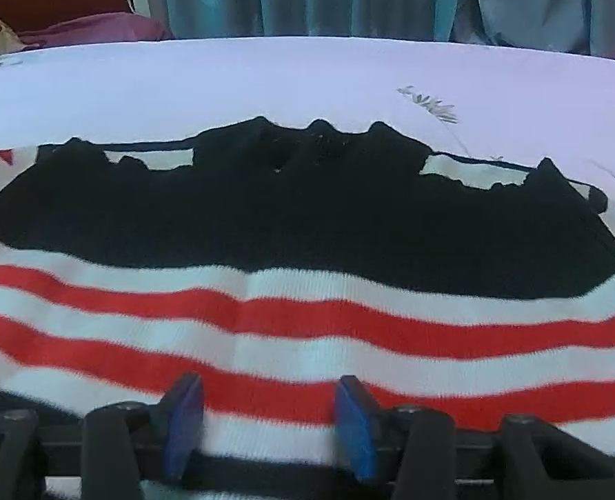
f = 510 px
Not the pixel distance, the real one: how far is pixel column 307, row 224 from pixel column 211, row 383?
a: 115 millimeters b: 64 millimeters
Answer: a
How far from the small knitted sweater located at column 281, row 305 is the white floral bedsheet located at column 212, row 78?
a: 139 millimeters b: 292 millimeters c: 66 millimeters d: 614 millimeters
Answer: b
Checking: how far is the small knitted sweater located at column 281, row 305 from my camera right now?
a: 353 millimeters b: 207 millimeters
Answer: b
